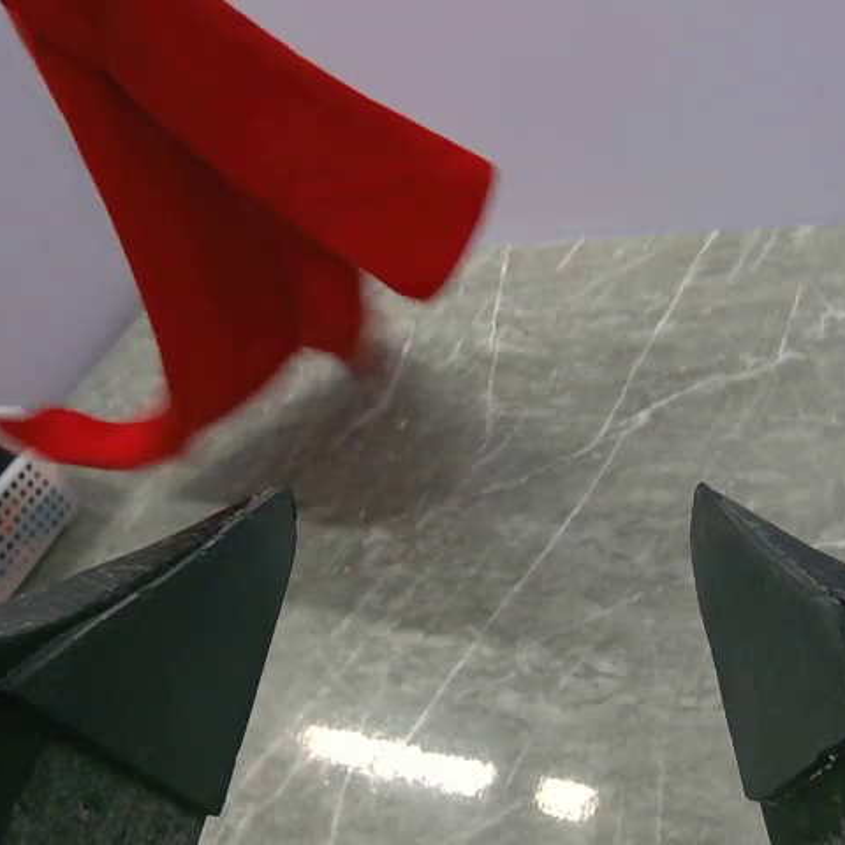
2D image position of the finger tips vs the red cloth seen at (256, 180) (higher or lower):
lower
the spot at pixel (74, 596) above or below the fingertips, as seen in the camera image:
below
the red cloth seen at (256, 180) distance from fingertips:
25.0 centimetres
